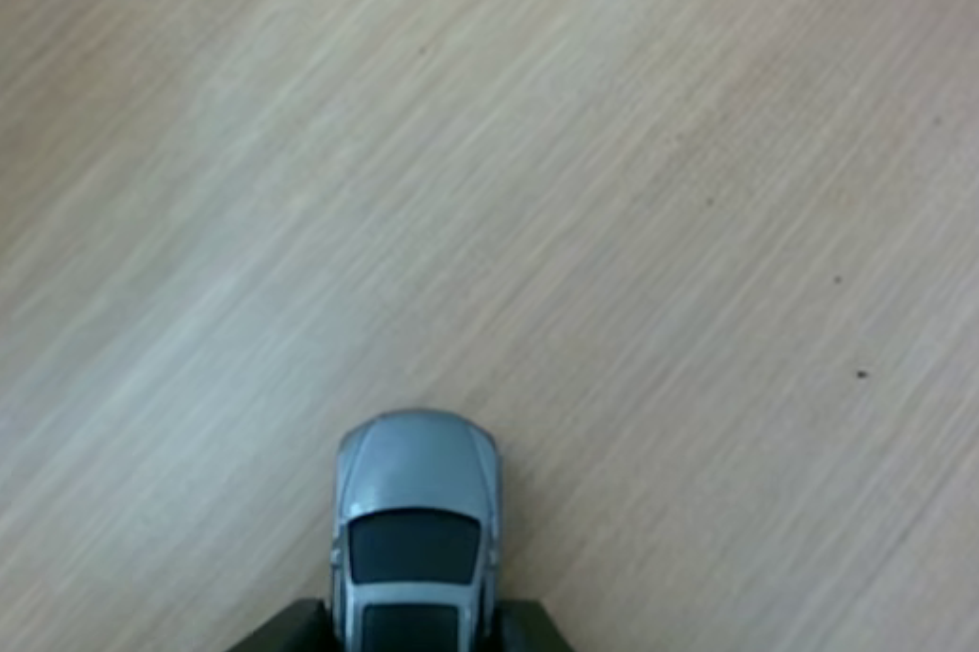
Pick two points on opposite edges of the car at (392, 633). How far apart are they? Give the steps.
Real span ≈ 2.2 cm
Opposite edges: (335, 632), (492, 635)
Span in the image = √((492 - 335)² + (635 - 632)²) = 157 px
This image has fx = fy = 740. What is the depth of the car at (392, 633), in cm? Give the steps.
Distance from the camera = focal length · real span / span in the image = 740 · 2.2 / 157 = 10.4 cm
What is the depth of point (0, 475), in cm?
11.3
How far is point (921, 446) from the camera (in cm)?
11.4
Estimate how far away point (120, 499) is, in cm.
11.5
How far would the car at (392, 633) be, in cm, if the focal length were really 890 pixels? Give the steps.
Distance from the camera = focal length · real span / span in the image = 890 · 2.2 / 157 = 12.5 cm
